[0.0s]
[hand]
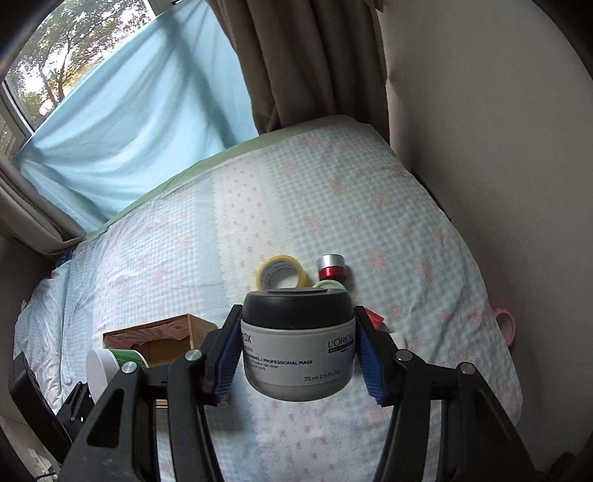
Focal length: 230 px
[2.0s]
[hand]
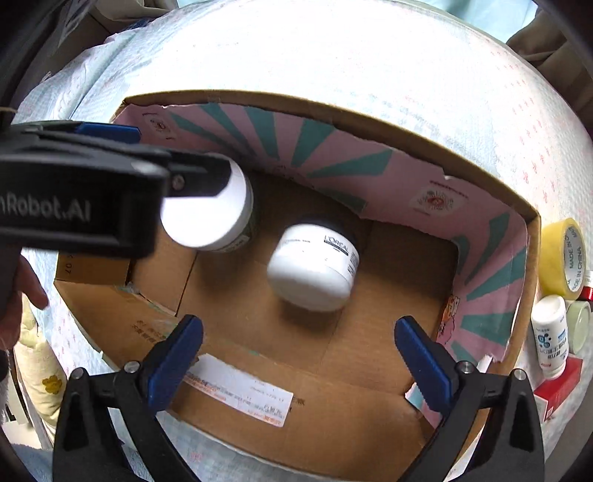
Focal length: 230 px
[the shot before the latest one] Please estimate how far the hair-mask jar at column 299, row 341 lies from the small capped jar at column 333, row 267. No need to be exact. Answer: That's roughly 13 in.
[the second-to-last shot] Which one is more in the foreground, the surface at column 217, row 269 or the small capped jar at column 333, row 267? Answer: The small capped jar at column 333, row 267, I think.
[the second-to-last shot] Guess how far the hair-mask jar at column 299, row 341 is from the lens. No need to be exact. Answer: Roughly 3 in from the viewpoint.
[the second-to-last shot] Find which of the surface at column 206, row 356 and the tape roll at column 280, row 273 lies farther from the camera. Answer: Farther: the tape roll at column 280, row 273
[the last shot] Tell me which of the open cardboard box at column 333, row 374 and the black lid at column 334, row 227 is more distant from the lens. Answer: the open cardboard box
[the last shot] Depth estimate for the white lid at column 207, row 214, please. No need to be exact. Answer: Looks like 6 in.
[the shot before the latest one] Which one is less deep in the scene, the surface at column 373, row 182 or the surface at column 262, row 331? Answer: The nearer one is the surface at column 262, row 331.
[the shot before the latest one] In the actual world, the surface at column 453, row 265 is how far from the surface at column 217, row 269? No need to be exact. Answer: About 21 in, straight-line.
